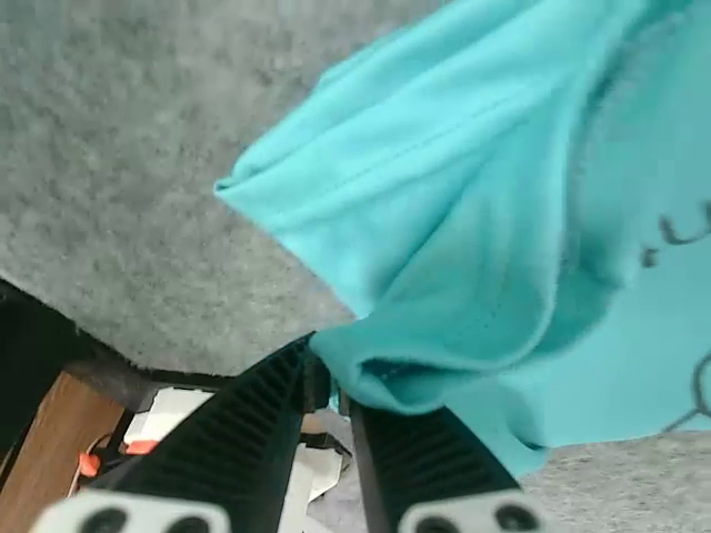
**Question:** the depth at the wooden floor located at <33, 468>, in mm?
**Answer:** Roughly 232mm from the viewpoint.

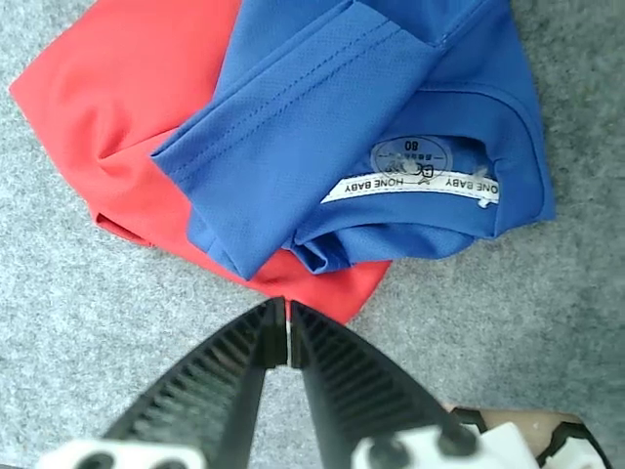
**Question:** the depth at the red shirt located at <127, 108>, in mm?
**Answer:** Roughly 204mm from the viewpoint.

